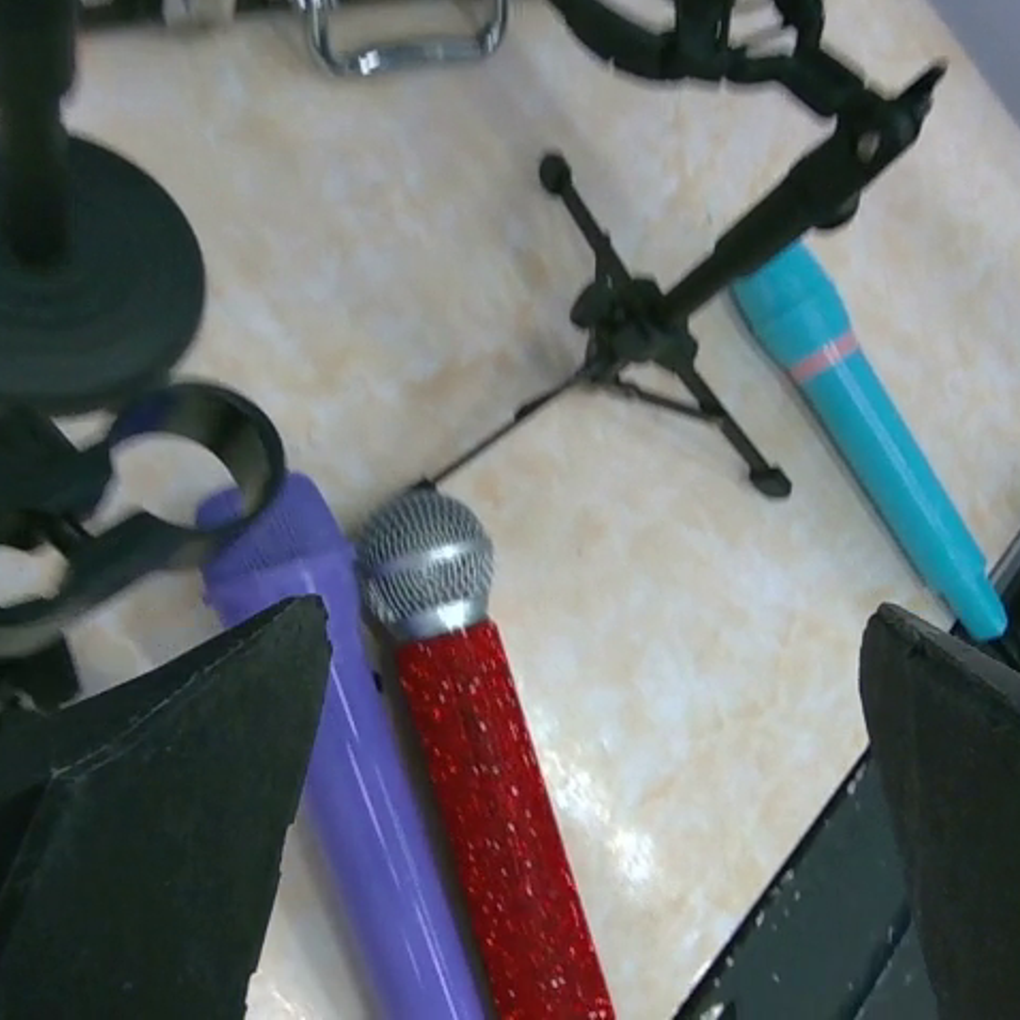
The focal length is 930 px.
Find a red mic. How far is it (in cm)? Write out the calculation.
Location: (421, 549)
Edge pixels: (429, 776), (532, 748)
Apparent size = sqrt((532 - 429)^2 + (776 - 748)^2) = 107 px
Actual size: about 3.7 cm
Depth = focal length * actual size / apparent size = 930 * 3.7 / 107 = 32.2 cm
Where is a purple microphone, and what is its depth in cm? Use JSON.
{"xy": [289, 560], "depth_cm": 28.1}
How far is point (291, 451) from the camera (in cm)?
35.4
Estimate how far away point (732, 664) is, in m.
0.420
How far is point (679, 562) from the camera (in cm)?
42.2
